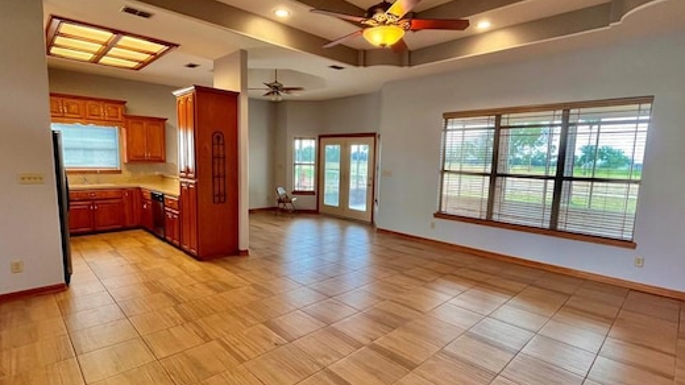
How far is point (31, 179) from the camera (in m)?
3.375
